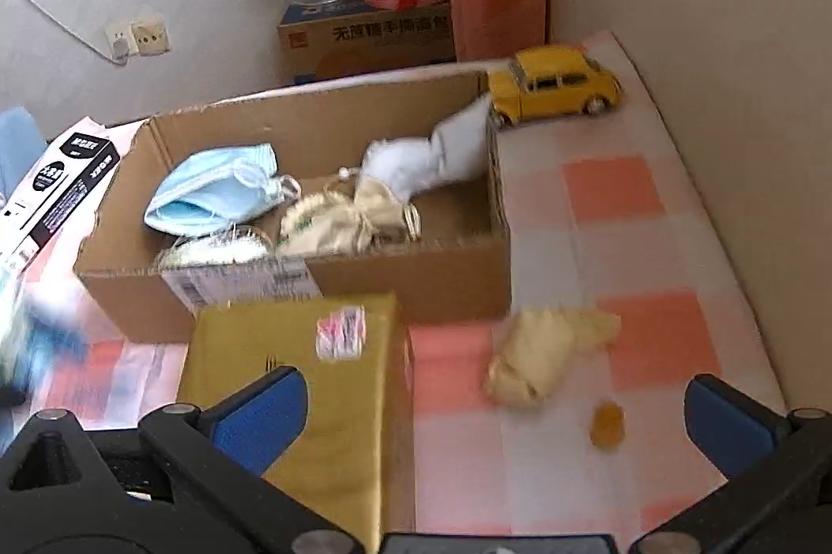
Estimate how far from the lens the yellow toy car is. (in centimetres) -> 40.2 centimetres
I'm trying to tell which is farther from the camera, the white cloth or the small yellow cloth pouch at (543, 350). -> The white cloth
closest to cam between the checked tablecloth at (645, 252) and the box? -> The box
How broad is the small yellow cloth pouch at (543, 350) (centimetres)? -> 3.6 centimetres
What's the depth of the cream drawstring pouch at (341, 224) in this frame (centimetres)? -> 29.2 centimetres
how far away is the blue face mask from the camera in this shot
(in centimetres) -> 31.6 centimetres
